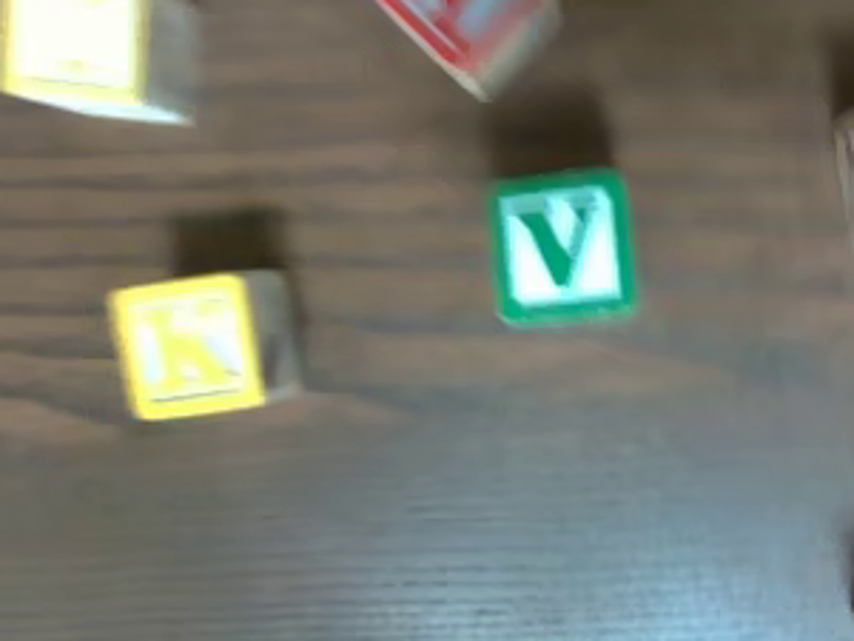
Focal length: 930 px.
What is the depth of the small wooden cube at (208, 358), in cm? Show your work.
Actual span ≈ 3.1 cm
Edges: (197, 277), (216, 412)
Span in pixels = √((216 − 197)² + (412 − 277)²) = 136 px
Depth = focal length × actual span / span in pixels = 930 × 3.1 / 136 = 21.2 cm
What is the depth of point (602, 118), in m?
0.225
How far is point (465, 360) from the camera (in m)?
0.234
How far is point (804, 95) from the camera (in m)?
0.221
